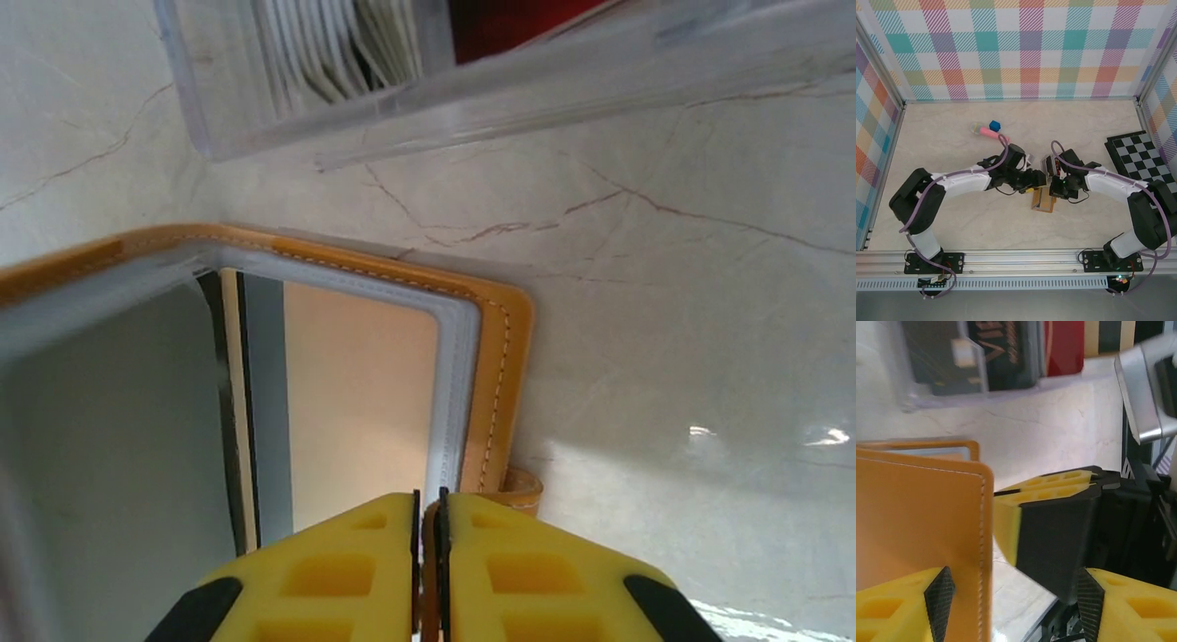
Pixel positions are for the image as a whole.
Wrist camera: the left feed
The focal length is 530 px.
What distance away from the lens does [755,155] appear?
3.04 inches

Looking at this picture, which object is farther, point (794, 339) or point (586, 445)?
point (586, 445)

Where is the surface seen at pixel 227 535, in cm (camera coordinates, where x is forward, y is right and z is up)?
(14.6, -5.5, -6.0)

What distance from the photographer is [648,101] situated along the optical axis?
0.263 feet

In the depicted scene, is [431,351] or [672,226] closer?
[672,226]

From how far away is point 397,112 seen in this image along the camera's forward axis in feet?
0.315

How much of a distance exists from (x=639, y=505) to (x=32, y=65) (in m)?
0.172

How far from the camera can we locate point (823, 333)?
0.081 m

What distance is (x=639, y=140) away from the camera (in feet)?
0.270

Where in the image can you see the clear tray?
(441,94)

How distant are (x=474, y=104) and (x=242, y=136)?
0.051 m

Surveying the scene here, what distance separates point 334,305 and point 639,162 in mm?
65

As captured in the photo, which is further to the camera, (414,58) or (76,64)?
(76,64)

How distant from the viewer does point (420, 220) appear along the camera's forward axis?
0.102 meters

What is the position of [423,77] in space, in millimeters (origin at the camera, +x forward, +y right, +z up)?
(92, 0, 43)

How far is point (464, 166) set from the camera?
0.095m

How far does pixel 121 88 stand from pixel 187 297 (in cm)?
5.1

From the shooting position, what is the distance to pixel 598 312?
94 millimetres
